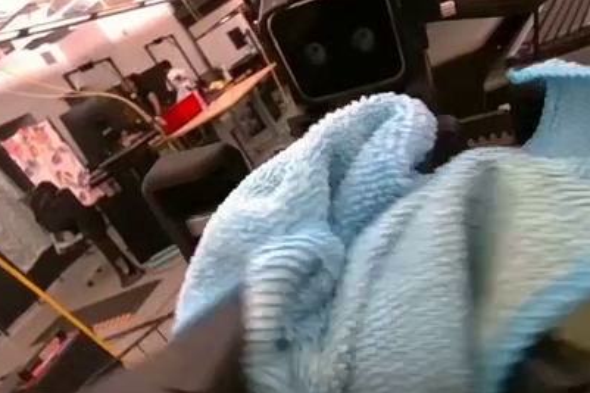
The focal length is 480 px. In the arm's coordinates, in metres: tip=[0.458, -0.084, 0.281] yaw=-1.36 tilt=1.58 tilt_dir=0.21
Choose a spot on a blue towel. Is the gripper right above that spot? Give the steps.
Blue towel: pixel (408, 273)
Spot straight below the gripper: (356, 302)
Gap right in the image ≈ 0.015 m
Gap up in the image ≈ -0.023 m (measured parallel to the ground, though from here the point appears above the landing spot)
Image right, in the arm's axes = (cos(yaw), sin(yaw)) = (cos(-1.36), sin(-1.36)) = (0.209, -0.978)
Image up, in the arm's axes = (-sin(yaw), cos(yaw)) = (0.978, 0.209)
Move = gap right × image right + gap up × image up = 0.015 × (0.209, -0.978) + (-0.023) × (0.978, 0.209) = (-0.019, -0.019) m
Goal = tip + move = (0.458, -0.084) + (-0.019, -0.019) = (0.439, -0.103) m
Distance to move = √((-0.019)² + (-0.019)²) = 0.027 m
Lined up (within 0.02 m)? 0.027 ≥ 0.02, so no
